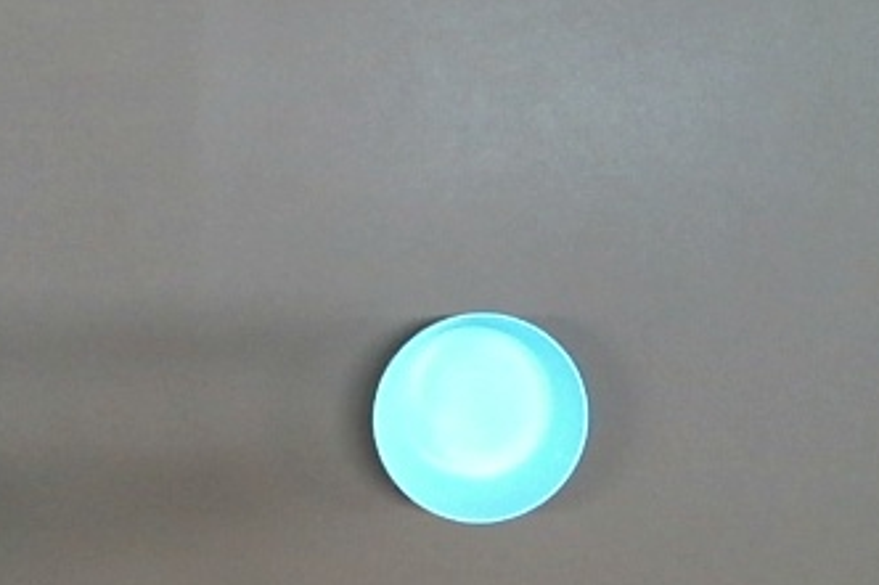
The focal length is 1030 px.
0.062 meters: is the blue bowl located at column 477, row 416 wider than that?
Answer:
yes
